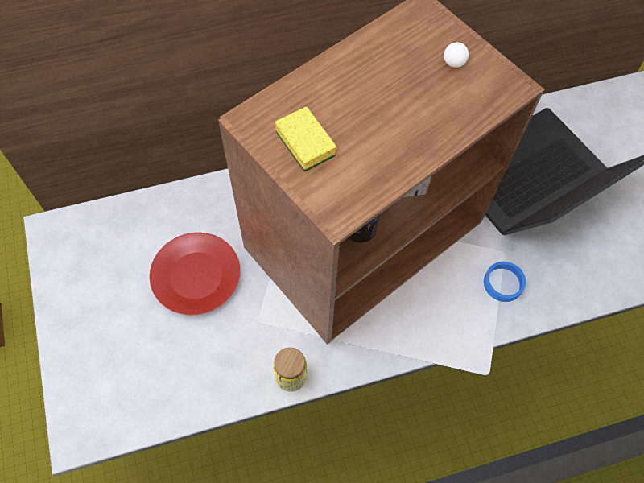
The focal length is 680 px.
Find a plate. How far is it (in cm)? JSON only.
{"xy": [195, 273], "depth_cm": 156.9}
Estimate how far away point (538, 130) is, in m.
1.753
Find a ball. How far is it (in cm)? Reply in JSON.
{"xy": [456, 55], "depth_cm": 118.4}
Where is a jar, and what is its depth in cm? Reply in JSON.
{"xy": [290, 369], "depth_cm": 136.5}
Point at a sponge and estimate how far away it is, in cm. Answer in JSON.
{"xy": [305, 138], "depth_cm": 110.8}
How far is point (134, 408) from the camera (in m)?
1.432
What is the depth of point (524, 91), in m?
1.197
